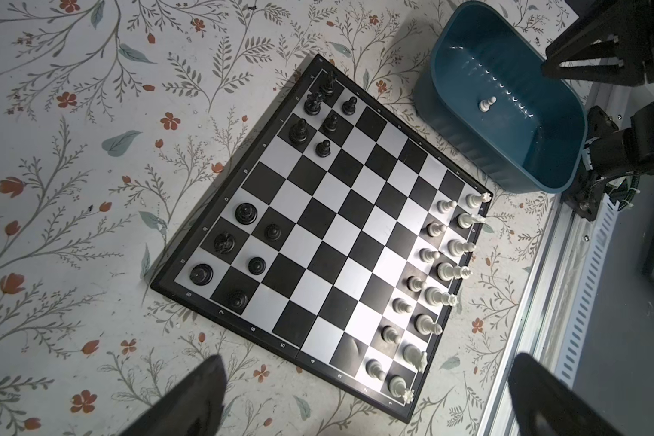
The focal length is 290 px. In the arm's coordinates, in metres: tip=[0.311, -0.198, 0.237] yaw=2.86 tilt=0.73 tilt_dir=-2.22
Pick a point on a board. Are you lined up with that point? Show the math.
Board: pixel (334, 233)
Where the gripper would land if lowered straight down: (300, 304)
Error right in the picture ≈ 0.033 m
Error up in the picture ≈ 0.067 m
Picture right, in the arm's axes = (cos(yaw), sin(yaw)) = (cos(2.86), sin(2.86)) = (-0.961, 0.278)
Picture up, in the arm's axes = (-sin(yaw), cos(yaw)) = (-0.278, -0.961)
Move = error right × picture right + error up × picture up = 0.033 × (-0.961, 0.278) + 0.067 × (-0.278, -0.961) = (-0.050, -0.055) m
New position = tip + move = (0.311, -0.198) + (-0.050, -0.055) = (0.261, -0.253) m
Length of the move = √((-0.050)² + (-0.055)²) = 0.074 m
Lined up (within 0.02 m)? 0.074 ≥ 0.02, so no
